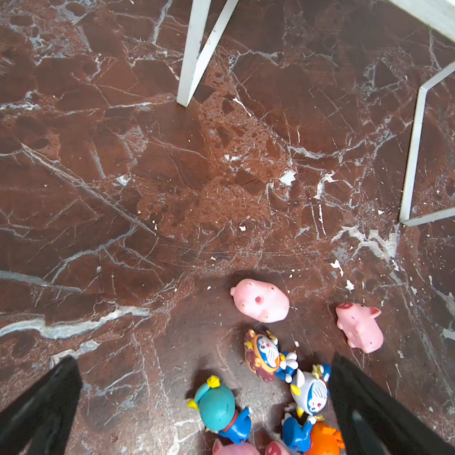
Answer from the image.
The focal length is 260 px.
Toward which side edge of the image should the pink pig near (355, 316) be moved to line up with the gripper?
left
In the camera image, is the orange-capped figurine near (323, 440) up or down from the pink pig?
down
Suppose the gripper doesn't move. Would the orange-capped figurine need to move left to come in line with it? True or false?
true
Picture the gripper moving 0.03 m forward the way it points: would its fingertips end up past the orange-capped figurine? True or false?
false
